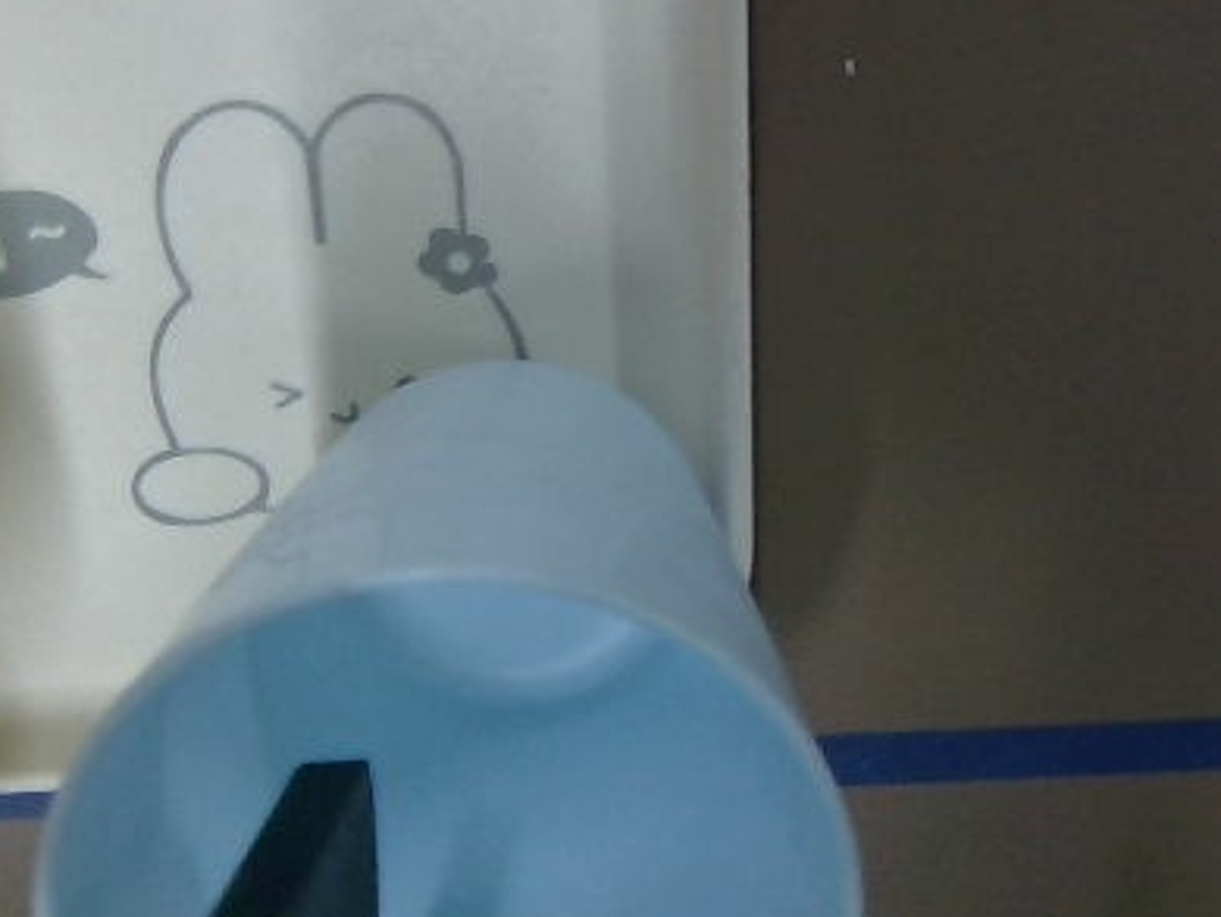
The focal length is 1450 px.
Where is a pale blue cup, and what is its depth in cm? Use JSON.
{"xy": [643, 855], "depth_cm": 18.2}
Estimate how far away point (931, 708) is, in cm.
23.3
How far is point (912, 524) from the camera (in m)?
0.223
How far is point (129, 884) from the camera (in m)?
0.146
